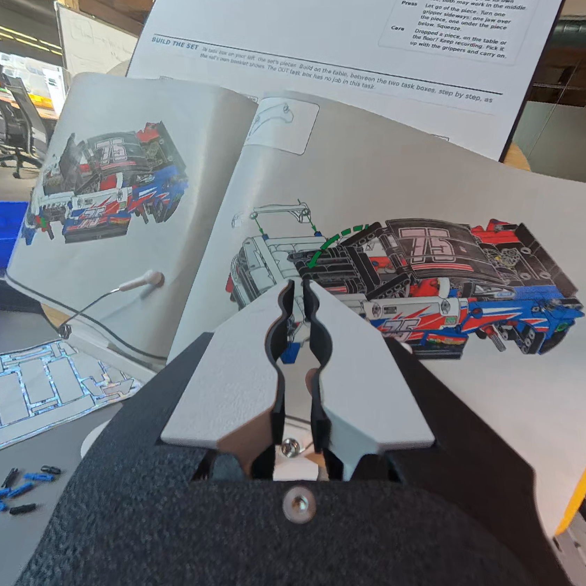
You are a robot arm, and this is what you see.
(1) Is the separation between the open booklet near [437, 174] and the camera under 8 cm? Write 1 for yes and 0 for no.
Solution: 0
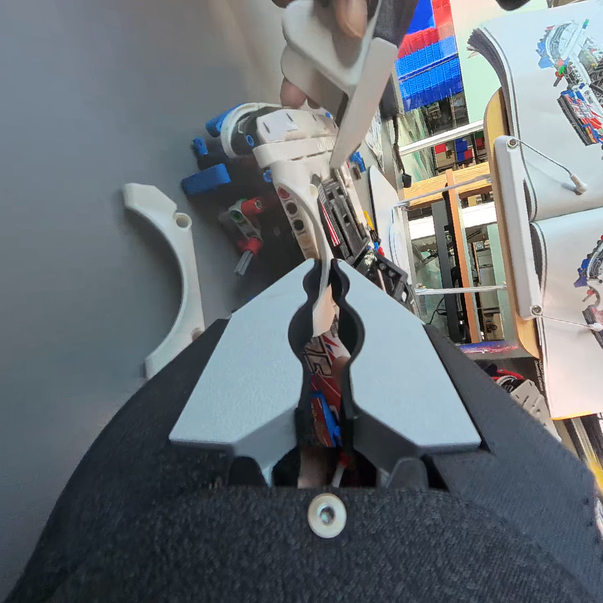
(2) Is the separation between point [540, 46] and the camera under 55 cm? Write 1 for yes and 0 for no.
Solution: 1
